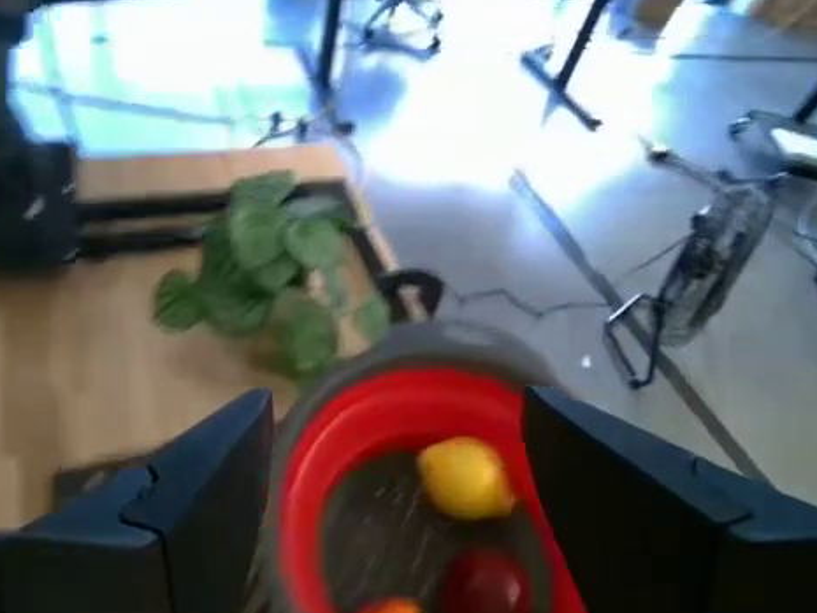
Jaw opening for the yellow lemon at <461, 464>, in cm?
Looks like 4.5 cm.

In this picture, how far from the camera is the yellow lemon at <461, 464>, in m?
Depth: 0.322 m.

